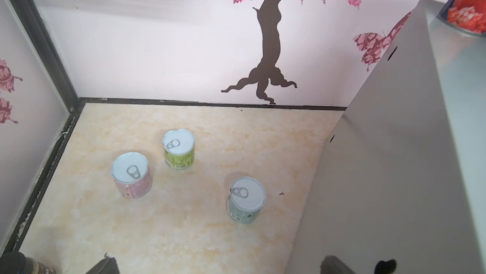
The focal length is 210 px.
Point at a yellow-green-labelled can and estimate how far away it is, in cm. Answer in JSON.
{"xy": [178, 140], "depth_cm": 50.5}
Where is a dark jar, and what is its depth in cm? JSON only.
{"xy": [16, 272], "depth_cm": 28.6}
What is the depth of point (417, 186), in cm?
16.4
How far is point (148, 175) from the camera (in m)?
0.461
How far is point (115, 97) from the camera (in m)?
0.675
